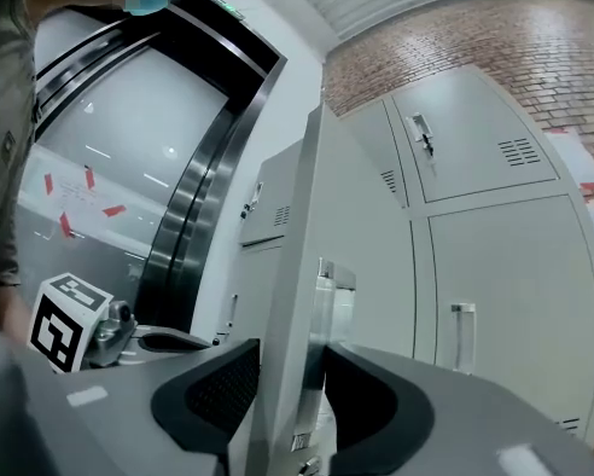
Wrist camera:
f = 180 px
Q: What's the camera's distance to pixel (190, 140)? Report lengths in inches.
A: 33.6 in
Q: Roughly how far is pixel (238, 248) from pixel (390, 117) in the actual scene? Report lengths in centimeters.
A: 66.2 cm
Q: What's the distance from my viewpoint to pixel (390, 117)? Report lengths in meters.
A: 0.422 m
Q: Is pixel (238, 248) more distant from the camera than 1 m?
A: no
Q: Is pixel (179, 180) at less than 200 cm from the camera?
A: yes
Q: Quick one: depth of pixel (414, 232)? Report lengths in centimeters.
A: 28.6 cm
